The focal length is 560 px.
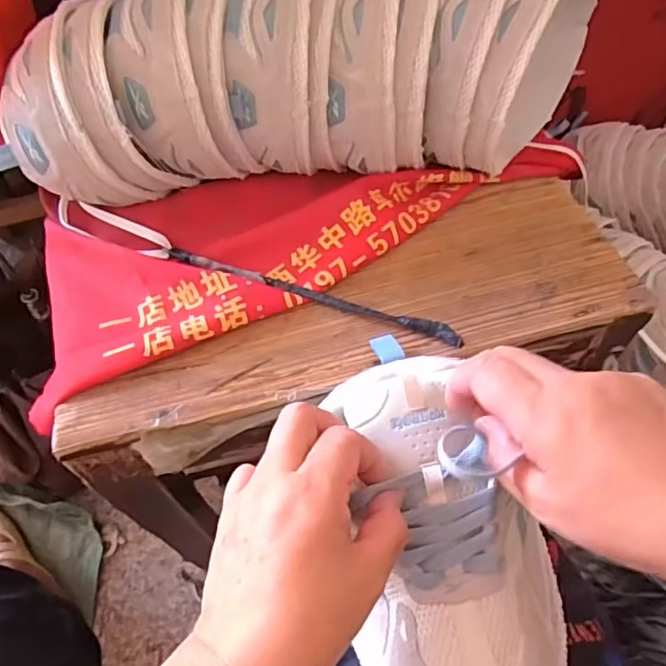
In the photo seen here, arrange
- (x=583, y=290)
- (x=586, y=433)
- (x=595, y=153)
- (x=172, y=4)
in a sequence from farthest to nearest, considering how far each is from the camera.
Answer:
(x=595, y=153) → (x=583, y=290) → (x=172, y=4) → (x=586, y=433)

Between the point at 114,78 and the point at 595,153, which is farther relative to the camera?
the point at 595,153

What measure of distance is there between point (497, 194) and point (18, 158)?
0.369 meters

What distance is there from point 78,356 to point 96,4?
241 millimetres

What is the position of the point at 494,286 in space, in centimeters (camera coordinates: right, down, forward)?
(12.1, -3.5, 41.9)

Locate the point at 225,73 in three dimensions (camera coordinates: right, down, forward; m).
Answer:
(-0.072, -0.173, 0.371)

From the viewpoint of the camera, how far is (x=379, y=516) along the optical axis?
0.283 metres

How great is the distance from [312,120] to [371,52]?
59mm

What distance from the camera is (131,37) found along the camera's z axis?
0.367 metres

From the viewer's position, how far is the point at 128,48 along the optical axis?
36.8 cm

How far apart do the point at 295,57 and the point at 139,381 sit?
241 millimetres

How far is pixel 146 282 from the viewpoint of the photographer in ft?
1.334

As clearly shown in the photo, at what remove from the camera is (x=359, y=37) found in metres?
0.366

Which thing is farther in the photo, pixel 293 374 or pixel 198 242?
pixel 198 242

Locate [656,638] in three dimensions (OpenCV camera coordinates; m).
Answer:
(0.332, 0.313, 0.570)

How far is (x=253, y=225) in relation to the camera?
17.35 inches

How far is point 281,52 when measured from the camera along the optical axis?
0.363 meters

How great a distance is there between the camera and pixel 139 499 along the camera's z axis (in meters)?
0.444

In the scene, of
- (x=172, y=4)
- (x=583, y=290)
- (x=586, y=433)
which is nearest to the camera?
(x=586, y=433)

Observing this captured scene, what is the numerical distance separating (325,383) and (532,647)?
19.1 cm

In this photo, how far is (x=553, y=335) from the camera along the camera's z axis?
1.318 ft

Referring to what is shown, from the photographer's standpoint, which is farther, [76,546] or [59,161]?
[76,546]

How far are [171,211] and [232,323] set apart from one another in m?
0.118
